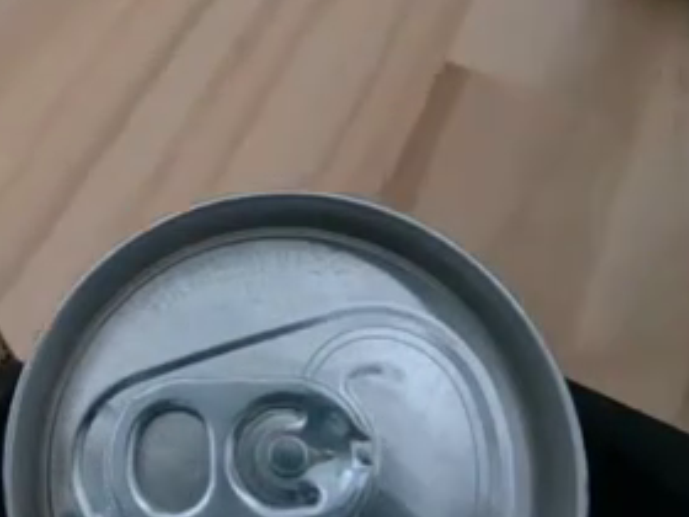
### Camera-to-surface at 505,449 range? [cm] Return JSON.
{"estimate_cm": 8.3}

### Guess how far the surface at 225,30 is from the lens. [cm] Return JSON.
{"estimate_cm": 38.0}

### Need to know the nearer one: the surface at 557,65 or the surface at 367,291. Return JSON.
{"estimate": "surface at 367,291"}

### Quick one: depth of the surface at 77,8? [cm] Return JSON.
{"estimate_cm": 37.4}

### What's the distance from my viewpoint to the surface at 200,3? [cm] Return JSON.
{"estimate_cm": 38.6}

